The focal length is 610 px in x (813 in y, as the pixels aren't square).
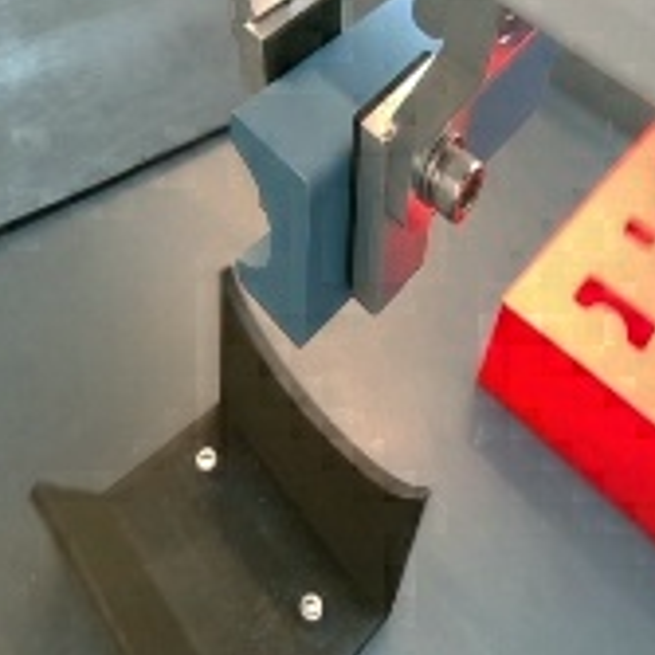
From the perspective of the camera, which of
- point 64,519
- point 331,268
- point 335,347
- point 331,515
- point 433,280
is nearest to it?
point 331,268

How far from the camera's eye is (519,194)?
481 mm

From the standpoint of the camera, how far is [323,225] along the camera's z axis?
0.418 ft

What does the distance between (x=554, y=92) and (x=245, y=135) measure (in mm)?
525

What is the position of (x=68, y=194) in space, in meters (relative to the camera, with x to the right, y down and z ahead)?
(-0.171, -0.066, 0.400)

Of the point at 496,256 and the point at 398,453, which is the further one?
the point at 496,256

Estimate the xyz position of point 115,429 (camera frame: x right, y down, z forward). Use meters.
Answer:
(-0.110, 0.040, 0.313)

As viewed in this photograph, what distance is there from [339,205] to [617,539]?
0.260 meters

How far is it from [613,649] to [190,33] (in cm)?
40.5

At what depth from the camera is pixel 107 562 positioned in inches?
9.67

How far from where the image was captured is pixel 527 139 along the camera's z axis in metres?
0.530

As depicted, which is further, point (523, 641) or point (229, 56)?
point (229, 56)

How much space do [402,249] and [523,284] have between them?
8.84 inches

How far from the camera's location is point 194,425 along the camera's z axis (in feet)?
1.024

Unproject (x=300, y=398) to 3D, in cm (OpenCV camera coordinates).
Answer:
(-1.2, 2.3, 26.6)

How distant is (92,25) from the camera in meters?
0.417

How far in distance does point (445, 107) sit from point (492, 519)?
0.781ft

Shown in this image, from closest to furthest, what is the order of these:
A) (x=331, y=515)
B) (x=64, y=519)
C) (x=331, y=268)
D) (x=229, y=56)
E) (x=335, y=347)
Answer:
(x=331, y=268) < (x=64, y=519) < (x=331, y=515) < (x=335, y=347) < (x=229, y=56)

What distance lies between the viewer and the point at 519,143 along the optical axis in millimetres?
523

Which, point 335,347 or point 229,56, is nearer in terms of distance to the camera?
point 335,347

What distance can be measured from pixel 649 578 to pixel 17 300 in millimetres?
362

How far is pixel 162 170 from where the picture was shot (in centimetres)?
44.0

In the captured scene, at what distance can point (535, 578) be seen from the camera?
0.978 ft
